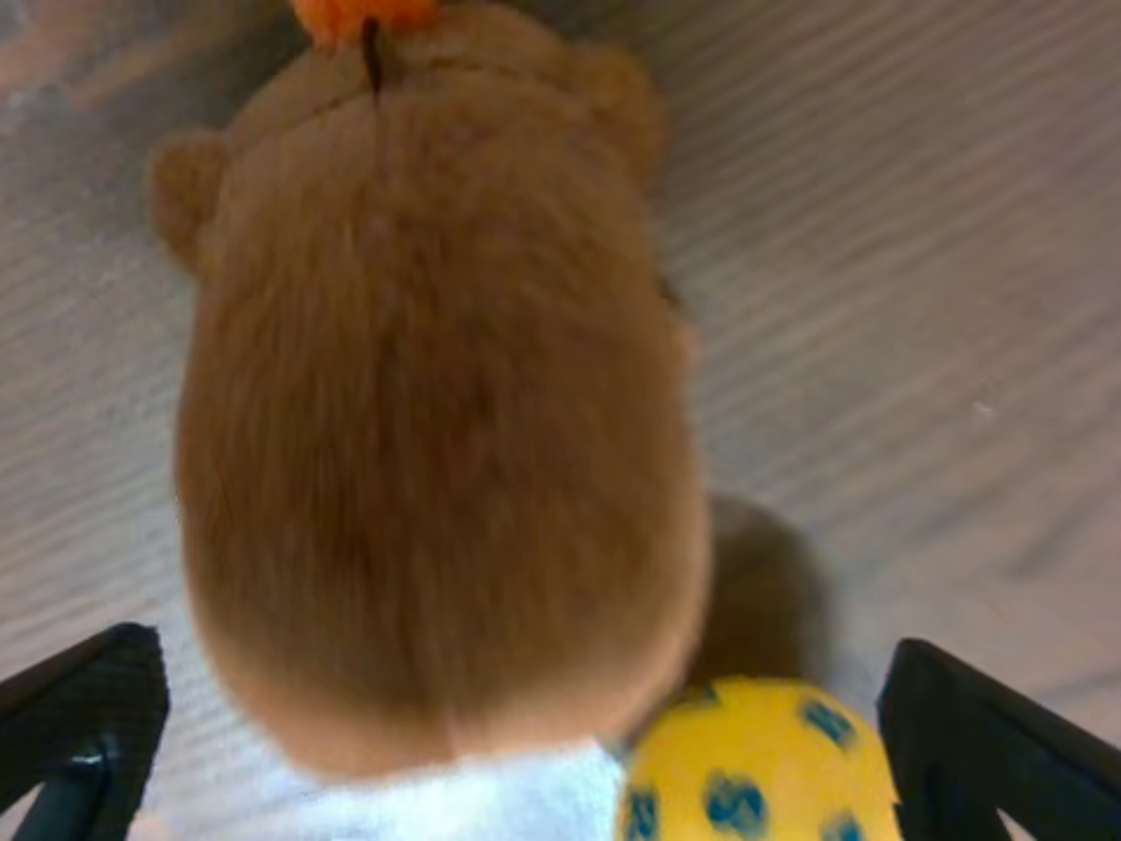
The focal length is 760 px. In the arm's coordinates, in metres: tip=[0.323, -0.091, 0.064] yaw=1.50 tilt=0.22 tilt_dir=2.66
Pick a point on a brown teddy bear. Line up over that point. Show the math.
Brown teddy bear: pixel (386, 645)
Where the gripper would land: (483, 496)
Offset right in the image ≈ -0.014 m
Offset up in the image ≈ 0.012 m, ignoring height (the point only appears below the landing spot because of the viewpoint)
Image right, in the arm's axes = (cos(yaw), sin(yaw)) = (cos(1.50), sin(1.50)) = (0.071, 0.997)
Image up, in the arm's axes = (-sin(yaw), cos(yaw)) = (-0.997, 0.071)
Move = offset right × image right + offset up × image up = -0.014 × (0.071, 0.997) + 0.012 × (-0.997, 0.071) = (-0.013, -0.013) m
Target = tip + move = (0.323, -0.091) + (-0.013, -0.013) = (0.310, -0.104) m
Distance to move = √((-0.013)² + (-0.013)²) = 0.018 m
Lined up already (within 0.02 m)? 0.018 < 0.02, so yes
